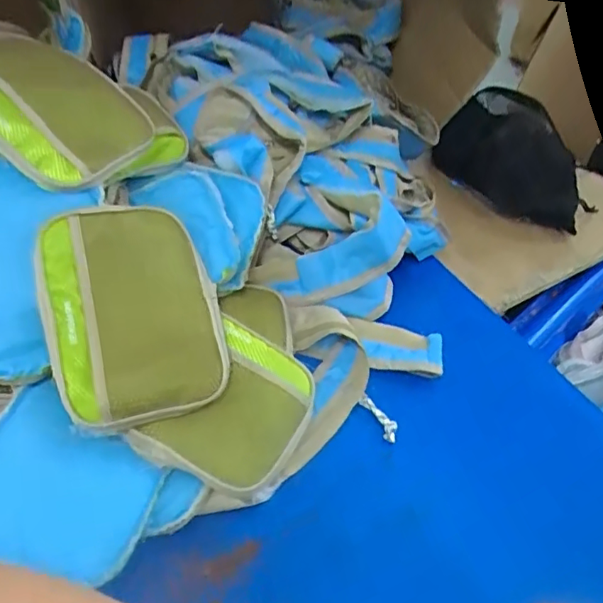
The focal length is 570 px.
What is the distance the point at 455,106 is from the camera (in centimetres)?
84.1

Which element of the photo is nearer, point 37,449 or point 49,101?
point 37,449

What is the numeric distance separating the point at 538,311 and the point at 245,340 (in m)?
0.461

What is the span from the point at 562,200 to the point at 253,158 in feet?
1.549

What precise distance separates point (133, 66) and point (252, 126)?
0.890 ft

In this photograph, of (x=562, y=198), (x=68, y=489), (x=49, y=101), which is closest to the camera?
(x=68, y=489)

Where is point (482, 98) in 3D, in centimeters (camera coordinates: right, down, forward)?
(27.3, -30.7, 85.7)

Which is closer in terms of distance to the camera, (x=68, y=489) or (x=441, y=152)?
(x=68, y=489)

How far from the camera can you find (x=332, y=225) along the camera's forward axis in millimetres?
601

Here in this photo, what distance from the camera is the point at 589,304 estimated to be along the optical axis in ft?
2.692

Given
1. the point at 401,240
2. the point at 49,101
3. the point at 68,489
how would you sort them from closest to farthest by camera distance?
1. the point at 68,489
2. the point at 401,240
3. the point at 49,101

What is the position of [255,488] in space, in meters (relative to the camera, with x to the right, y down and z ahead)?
(-0.037, 0.151, 0.456)

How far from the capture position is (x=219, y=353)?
482 mm

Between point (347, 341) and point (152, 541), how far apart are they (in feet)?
0.824

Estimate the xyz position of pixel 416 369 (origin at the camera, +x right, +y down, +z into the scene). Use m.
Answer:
(0.114, 0.067, 0.561)

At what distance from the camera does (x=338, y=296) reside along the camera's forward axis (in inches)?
23.01

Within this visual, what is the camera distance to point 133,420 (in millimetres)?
448

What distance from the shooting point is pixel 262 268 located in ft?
1.891

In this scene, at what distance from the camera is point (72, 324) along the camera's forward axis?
1.508 feet

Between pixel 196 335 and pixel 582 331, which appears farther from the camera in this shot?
pixel 582 331

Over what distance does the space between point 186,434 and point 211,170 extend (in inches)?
10.85

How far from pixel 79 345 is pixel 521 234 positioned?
63.3cm

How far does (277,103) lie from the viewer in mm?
629
